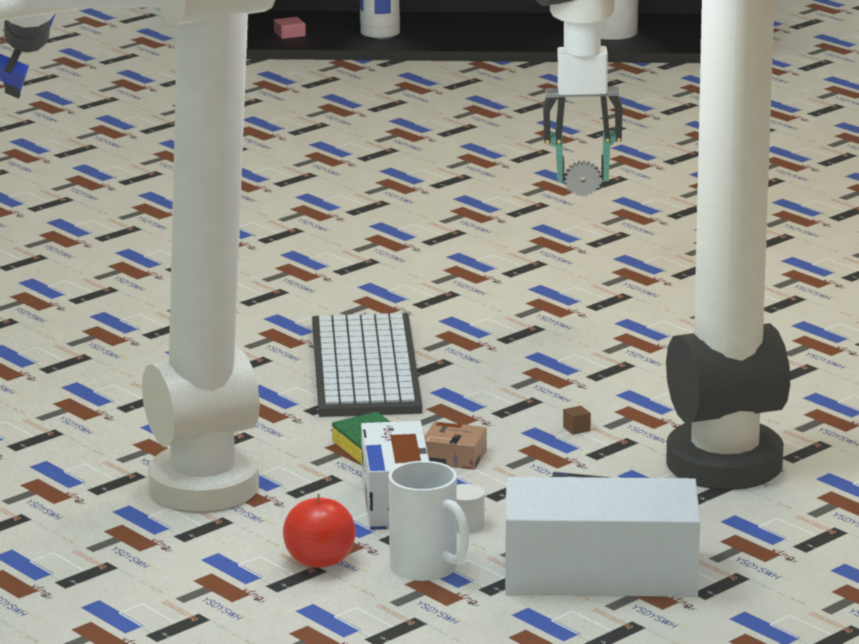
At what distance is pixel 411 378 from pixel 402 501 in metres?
0.525

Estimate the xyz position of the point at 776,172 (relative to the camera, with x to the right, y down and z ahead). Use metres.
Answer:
(0.528, -0.227, 4.575)

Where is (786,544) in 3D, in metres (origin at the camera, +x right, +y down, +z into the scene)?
(0.407, 0.254, 3.428)

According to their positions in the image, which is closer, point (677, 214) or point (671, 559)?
point (671, 559)

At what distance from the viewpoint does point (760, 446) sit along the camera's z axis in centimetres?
358.9

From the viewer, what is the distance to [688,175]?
4.566 meters

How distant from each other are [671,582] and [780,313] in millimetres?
840

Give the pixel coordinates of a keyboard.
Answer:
(365, 365)

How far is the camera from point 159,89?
4.968 meters

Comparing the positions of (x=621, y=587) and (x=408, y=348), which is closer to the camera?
(x=621, y=587)

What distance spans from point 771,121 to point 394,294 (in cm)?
93.7

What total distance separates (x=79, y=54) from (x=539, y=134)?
88.4 centimetres

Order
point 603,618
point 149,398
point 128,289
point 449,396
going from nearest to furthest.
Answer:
1. point 603,618
2. point 149,398
3. point 449,396
4. point 128,289

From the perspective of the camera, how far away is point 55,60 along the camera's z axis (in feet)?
16.779

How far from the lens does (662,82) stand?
16.350 feet

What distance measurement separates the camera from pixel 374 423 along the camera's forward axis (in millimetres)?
3560

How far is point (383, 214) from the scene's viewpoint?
14.502ft

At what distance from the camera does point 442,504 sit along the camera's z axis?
130.76 inches
